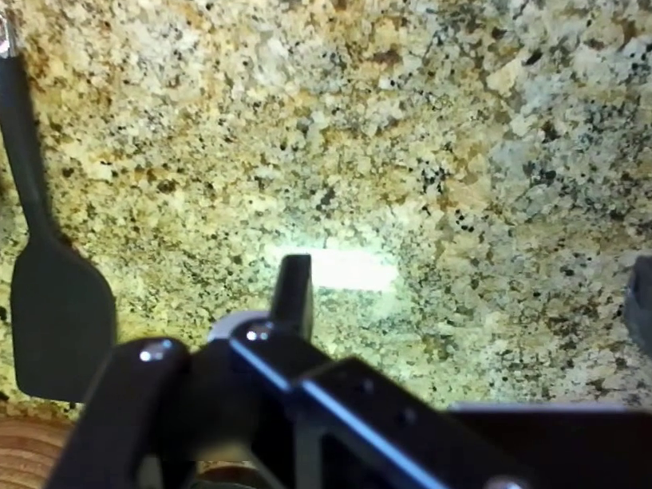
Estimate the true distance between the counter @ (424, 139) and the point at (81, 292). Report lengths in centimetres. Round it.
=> About 32 centimetres.
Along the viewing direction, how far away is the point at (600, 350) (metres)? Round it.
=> About 0.48 metres.
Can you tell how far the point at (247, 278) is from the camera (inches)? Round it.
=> About 20 inches.
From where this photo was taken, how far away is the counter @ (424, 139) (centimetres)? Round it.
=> About 42 centimetres.
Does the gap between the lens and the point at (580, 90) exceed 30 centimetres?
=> Yes.
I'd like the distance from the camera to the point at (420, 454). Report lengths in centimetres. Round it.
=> About 8 centimetres.
